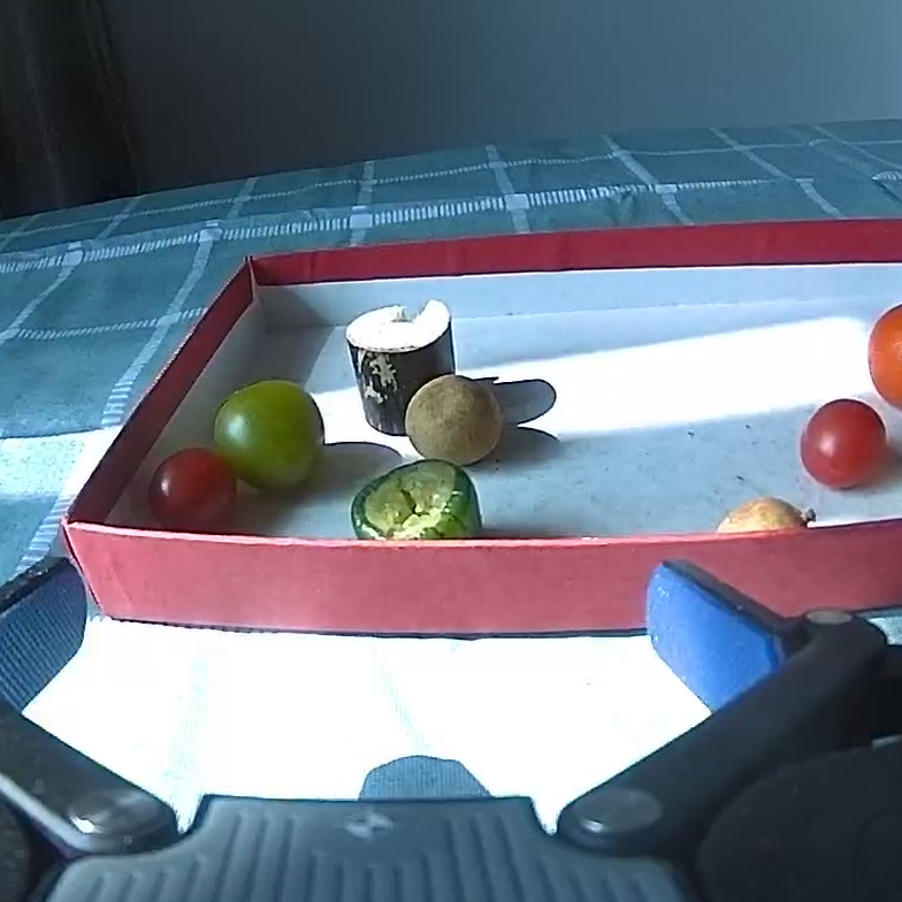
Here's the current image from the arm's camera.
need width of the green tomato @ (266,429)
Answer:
32 mm
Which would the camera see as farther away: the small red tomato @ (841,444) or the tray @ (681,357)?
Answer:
the tray
